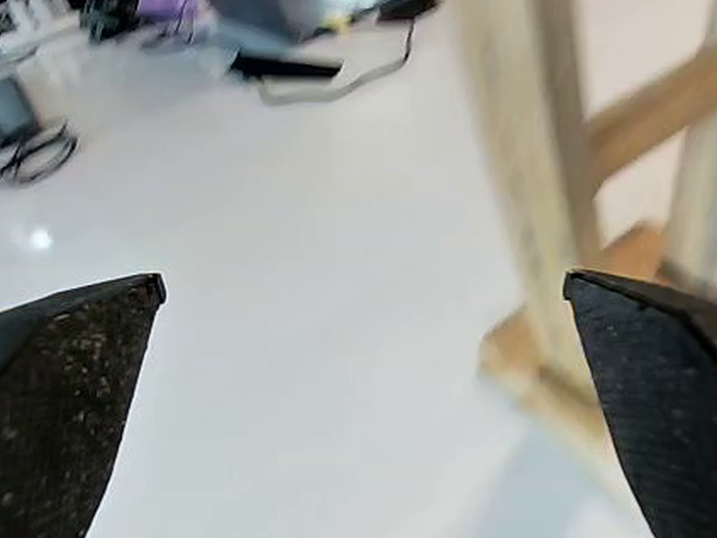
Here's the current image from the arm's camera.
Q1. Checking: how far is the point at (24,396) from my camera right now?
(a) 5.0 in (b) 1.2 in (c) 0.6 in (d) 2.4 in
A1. (d) 2.4 in

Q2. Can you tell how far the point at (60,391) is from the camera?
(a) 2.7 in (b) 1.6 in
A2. (a) 2.7 in

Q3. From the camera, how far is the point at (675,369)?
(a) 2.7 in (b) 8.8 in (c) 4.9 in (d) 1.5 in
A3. (a) 2.7 in

